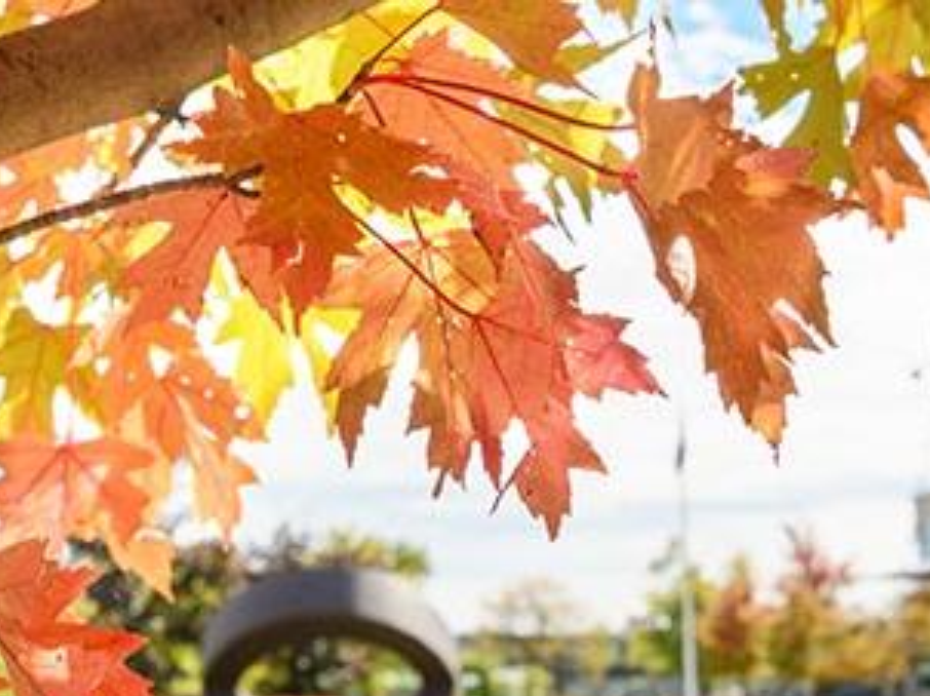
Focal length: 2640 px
(1) From where this photo was taken, how far away is the spot at 133,531? Reply in plain English.
Solution: About 0.988 m.
(2) How far is the thin twig at 13,235 to the orange maple leaf at 731,241? Reply in plain English.
Solution: The distance is about 0.249 m.
(3) Is distance camera to the orange maple leaf at 731,241 smaller than 2 m? Write 1 for yes and 0 for no.
Solution: 1
(4) Distance from the spot at 728,250 to the spot at 69,469? Reply in plain English.
Solution: The distance is about 0.256 m.
(5) Estimate the camera's range to the thin twig at 13,235. Reply in plain English.
Solution: Roughly 0.914 m.
(6) Give an estimate of the distance between the spot at 133,531 and the spot at 799,337. Reply in plain English.
Solution: They're about 0.255 m apart.
(7) Give me the range from the camera to the spot at 728,250. Reply in plain English.
Solution: Approximately 0.918 m.
(8) Estimate the distance between the camera and the spot at 799,337. Reply in plain English.
Solution: I'd say 0.921 m.
